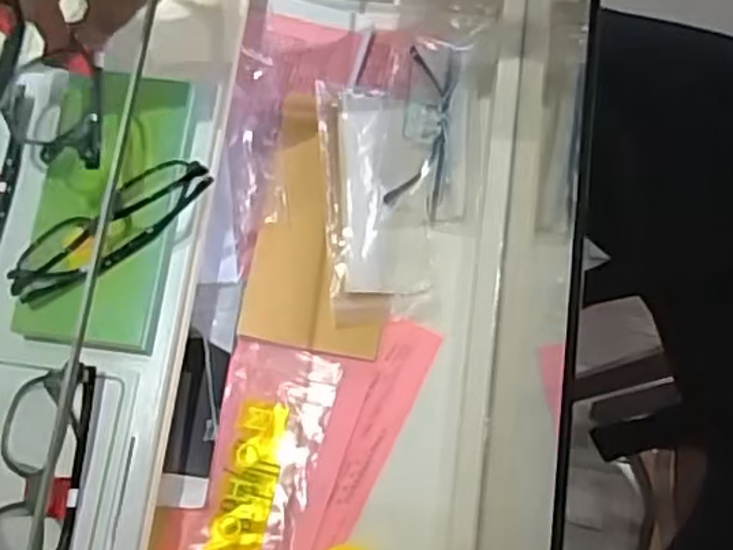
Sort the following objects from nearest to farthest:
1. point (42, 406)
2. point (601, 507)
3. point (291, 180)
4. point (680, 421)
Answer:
1. point (42, 406)
2. point (680, 421)
3. point (291, 180)
4. point (601, 507)

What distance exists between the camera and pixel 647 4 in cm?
146.0

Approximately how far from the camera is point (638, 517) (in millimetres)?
1094

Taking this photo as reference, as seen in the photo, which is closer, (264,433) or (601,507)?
(264,433)

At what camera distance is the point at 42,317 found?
484mm

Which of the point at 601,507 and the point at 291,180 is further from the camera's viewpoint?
the point at 601,507

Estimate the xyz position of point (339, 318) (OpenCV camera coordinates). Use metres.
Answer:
(-0.019, 0.032, 0.556)

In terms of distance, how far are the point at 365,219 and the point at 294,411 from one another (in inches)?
5.74

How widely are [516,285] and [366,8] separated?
25.2 cm

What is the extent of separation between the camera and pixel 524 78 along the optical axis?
575mm

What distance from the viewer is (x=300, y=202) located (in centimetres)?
57.6

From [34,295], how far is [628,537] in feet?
2.979

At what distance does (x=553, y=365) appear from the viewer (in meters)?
0.557

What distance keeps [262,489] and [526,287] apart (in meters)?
0.236

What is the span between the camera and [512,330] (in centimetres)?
56.4

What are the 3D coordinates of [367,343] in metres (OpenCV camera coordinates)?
(0.001, 0.049, 0.556)

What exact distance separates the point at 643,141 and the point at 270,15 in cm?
30.1

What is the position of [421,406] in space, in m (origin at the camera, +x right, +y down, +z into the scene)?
(0.039, 0.093, 0.549)

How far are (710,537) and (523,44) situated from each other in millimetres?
366

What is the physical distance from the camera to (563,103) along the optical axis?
0.603 m

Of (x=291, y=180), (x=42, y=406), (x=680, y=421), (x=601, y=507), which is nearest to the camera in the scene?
(x=42, y=406)

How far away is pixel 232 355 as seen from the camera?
0.552 m

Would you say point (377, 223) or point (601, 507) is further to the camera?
point (601, 507)
